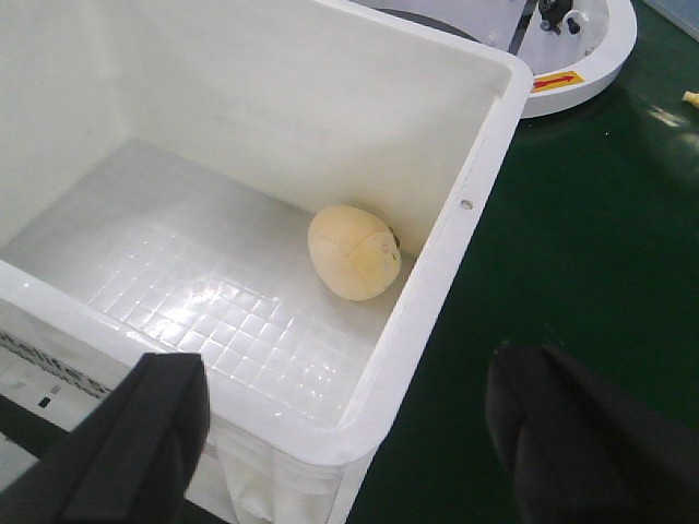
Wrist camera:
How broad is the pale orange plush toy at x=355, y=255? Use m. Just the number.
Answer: 0.068
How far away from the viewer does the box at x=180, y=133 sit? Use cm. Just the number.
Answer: 51.1
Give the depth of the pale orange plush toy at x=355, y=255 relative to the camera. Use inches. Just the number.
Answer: 16.0
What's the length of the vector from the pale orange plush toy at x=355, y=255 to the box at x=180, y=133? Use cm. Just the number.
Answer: 22.5
